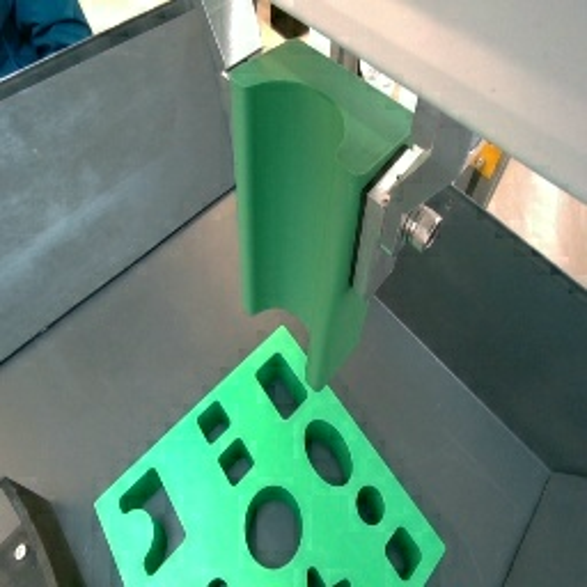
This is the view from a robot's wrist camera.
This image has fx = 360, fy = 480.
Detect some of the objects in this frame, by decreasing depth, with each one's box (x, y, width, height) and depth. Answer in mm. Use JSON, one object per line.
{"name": "green shape sorting board", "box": [96, 328, 349, 259], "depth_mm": 352}
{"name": "green shape sorting board", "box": [229, 41, 184, 349], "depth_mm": 131}

